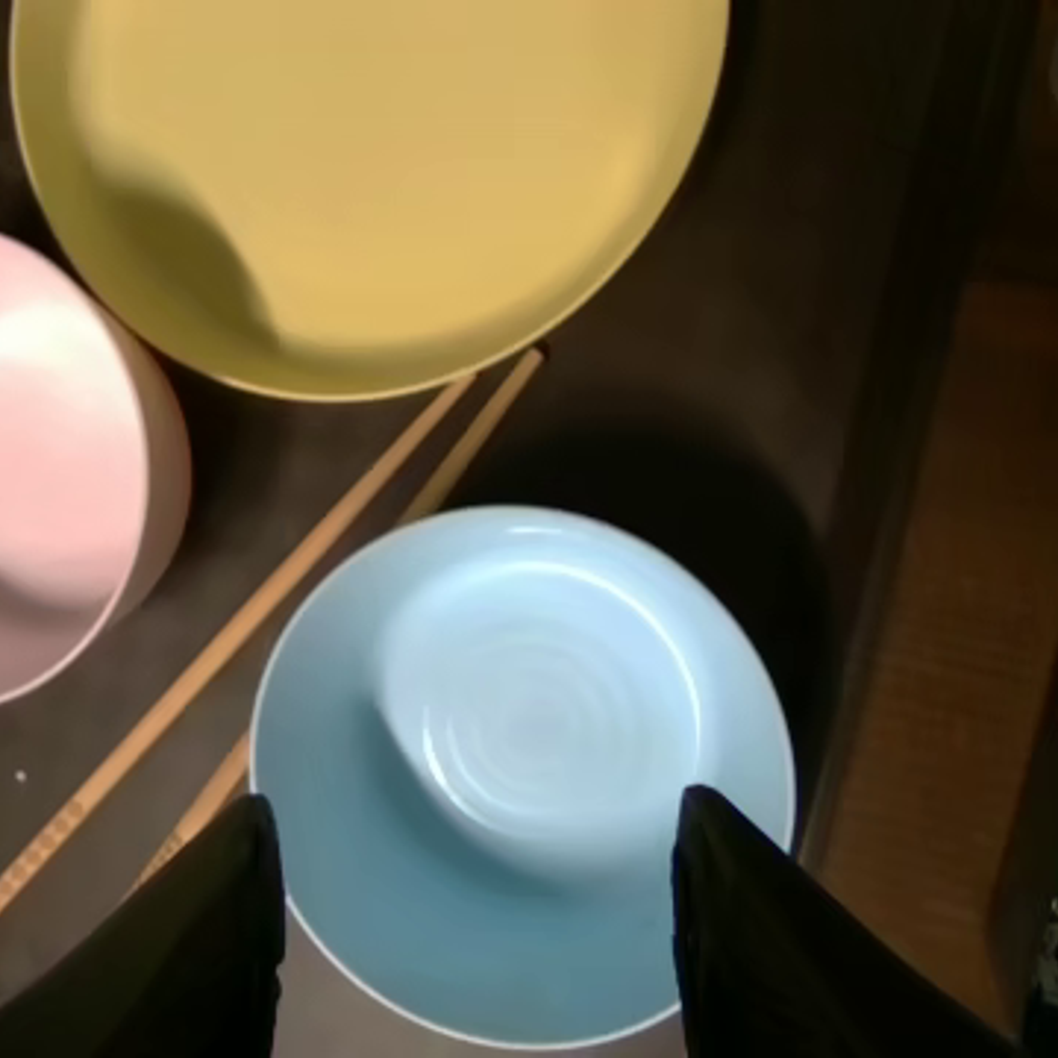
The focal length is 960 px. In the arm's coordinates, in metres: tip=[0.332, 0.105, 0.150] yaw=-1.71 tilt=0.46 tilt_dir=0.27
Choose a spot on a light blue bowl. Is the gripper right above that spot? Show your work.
Light blue bowl: at (515, 677)
Going straight down, the gripper lands at: (578, 655)
Error right in the image ≈ -0.016 m
Error up in the image ≈ -0.007 m
Image right, in the arm's axes = (cos(yaw), sin(yaw)) = (cos(-1.71), sin(-1.71)) = (-0.139, -0.990)
Image up, in the arm's axes = (-sin(yaw), cos(yaw)) = (0.990, -0.139)
Move = error right · image right + error up · image up = -0.016 · (-0.139, -0.990) + (-0.007) · (0.990, -0.139) = (-0.005, 0.017) m
Goal = tip + move = (0.332, 0.105) + (-0.005, 0.017) = (0.327, 0.122) m
Distance to move = √((-0.005)² + 0.017²) = 0.018 m
Lined up (within 0.02 m)? 0.018 < 0.02, so yes
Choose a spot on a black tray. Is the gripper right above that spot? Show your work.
Black tray: at (712, 424)
Going straight down, the gripper lands at: (578, 655)
Error right in the image ≈ 0.034 m
Error up in the image ≈ 0.059 m
Image right, in the arm's axes = (cos(yaw), sin(yaw)) = (cos(-1.71), sin(-1.71)) = (-0.139, -0.990)
Image up, in the arm's axes = (-sin(yaw), cos(yaw)) = (0.990, -0.139)
Move = error right · image right + error up · image up = 0.034 · (-0.139, -0.990) + 0.059 · (0.990, -0.139) = (0.054, -0.042) m
Goal = tip + move = (0.332, 0.105) + (0.054, -0.042) = (0.386, 0.063) m
Distance to move = √(0.054² + (-0.042)²) = 0.068 m
Lined up (within 0.02 m)? 0.068 ≥ 0.02, so no
